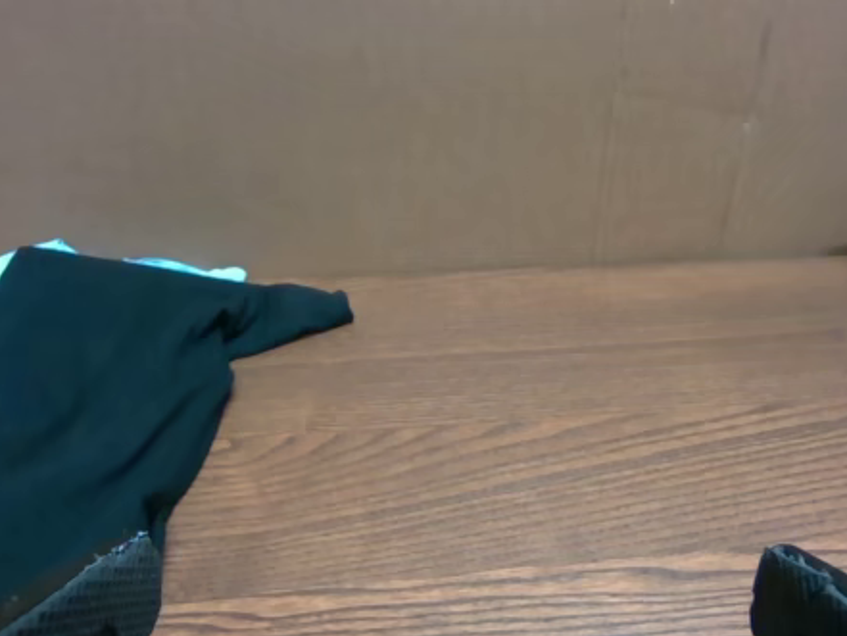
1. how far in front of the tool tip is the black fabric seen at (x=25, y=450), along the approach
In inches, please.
8.6 inches
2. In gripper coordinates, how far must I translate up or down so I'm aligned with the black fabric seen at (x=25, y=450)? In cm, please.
down by 13.6 centimeters
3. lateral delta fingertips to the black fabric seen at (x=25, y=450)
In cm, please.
left by 24.8 centimeters
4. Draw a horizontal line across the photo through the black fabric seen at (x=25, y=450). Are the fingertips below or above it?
below
